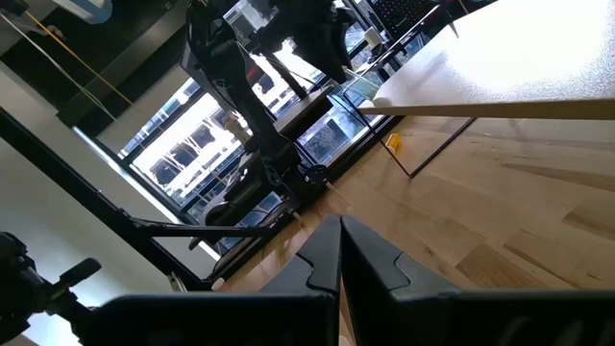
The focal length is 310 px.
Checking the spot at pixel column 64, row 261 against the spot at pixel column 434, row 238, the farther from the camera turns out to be the spot at pixel column 64, row 261.
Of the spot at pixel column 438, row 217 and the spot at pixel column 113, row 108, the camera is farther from the spot at pixel column 113, row 108.
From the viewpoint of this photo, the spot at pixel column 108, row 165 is 3.10 m away.
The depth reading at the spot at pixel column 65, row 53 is 2.94 m.
